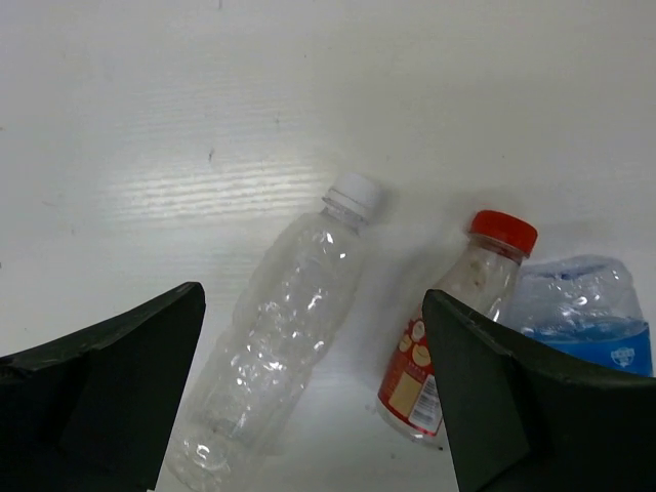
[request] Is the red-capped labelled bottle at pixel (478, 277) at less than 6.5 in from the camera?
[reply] No.
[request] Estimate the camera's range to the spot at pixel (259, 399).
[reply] It's 11.4 in away.
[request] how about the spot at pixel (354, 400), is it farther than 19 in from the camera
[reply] No.
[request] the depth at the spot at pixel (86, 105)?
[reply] Maybe 10.5 in.
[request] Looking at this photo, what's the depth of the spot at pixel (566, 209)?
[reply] Roughly 10.9 in.
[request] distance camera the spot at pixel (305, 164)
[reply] About 10.7 in from the camera.
